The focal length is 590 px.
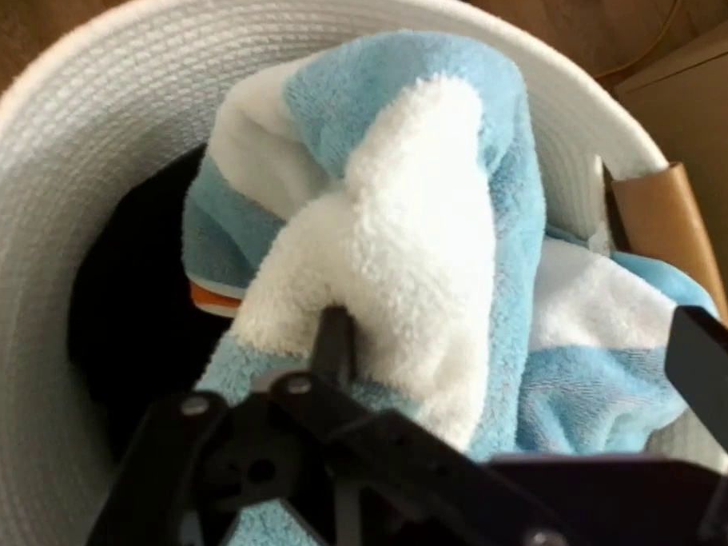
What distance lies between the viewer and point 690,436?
282mm

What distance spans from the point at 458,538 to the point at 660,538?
0.097ft

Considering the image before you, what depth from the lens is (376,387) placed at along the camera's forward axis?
15.1 cm

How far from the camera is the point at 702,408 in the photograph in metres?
0.138

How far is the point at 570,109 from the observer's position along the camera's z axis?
0.285m

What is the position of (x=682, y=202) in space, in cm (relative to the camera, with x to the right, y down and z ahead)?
(15.6, -3.5, 27.8)

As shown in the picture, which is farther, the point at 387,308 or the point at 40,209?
the point at 40,209

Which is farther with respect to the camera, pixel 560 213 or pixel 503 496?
pixel 560 213

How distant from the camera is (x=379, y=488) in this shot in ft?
0.288

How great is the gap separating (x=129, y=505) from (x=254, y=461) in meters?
0.031

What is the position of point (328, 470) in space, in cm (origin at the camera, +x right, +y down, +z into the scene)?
(-0.6, 3.4, 10.0)

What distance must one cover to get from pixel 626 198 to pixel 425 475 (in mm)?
256

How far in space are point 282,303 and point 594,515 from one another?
98 millimetres

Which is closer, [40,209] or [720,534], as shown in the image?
[720,534]

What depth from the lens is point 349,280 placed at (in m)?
0.149

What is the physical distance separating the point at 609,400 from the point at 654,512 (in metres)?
0.163

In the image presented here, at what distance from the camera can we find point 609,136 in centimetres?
28.5

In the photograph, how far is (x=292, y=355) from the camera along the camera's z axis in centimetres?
15.9

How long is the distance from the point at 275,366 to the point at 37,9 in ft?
3.507

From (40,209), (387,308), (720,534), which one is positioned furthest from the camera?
(40,209)

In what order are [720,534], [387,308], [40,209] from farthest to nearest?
1. [40,209]
2. [387,308]
3. [720,534]

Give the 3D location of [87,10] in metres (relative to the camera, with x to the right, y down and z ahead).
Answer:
(-0.452, -0.431, 1.000)

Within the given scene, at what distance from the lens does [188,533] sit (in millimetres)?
85
